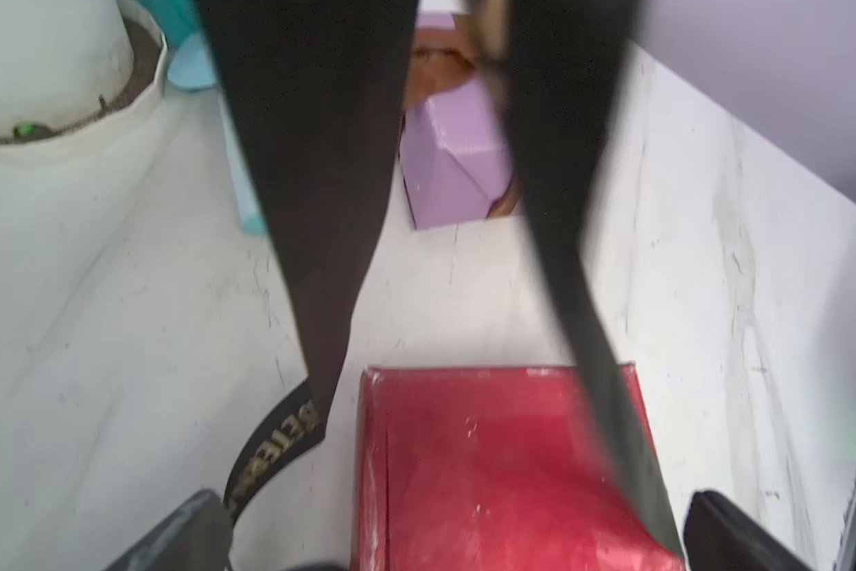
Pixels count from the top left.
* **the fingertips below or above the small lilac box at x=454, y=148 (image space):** Below
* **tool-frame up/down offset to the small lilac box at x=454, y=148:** Up by 1.5 cm
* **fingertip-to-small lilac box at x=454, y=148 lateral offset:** Left by 0.6 cm
